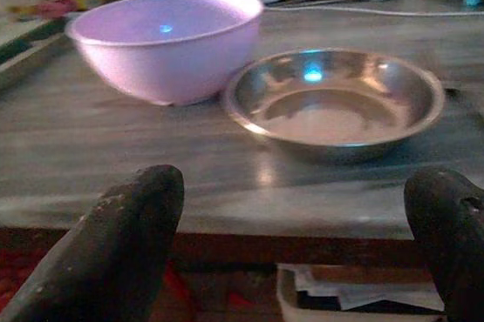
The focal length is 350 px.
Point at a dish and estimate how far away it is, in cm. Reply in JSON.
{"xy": [335, 103], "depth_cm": 27.2}
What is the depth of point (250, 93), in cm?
26.1
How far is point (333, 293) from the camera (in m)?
0.636
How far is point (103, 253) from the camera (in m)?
0.061
